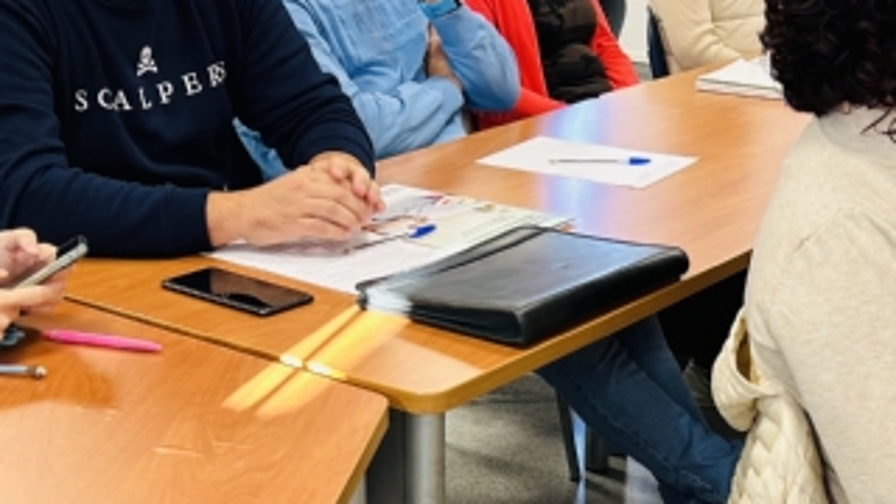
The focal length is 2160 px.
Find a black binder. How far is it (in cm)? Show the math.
Pixel: (525, 284)
Opposite edges: (362, 303), (687, 264)
Span in the image = sqrt((687 - 362)^2 + (303 - 264)^2) = 327 px
Actual span ≈ 32.6 cm
Depth = focal length * actual span / span in the image = 2160 * 32.6 / 327 = 215.3 cm
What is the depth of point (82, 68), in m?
2.346
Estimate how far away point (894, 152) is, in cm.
192.5
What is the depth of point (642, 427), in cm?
268.6
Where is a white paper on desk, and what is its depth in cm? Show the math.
Pixel: (390, 239)
Opposite edges: (217, 259), (567, 219)
Span in the image = sqrt((567 - 217)^2 + (259 - 219)^2) = 352 px
Actual span ≈ 38.4 cm
Depth = focal length * actual span / span in the image = 2160 * 38.4 / 352 = 235.6 cm
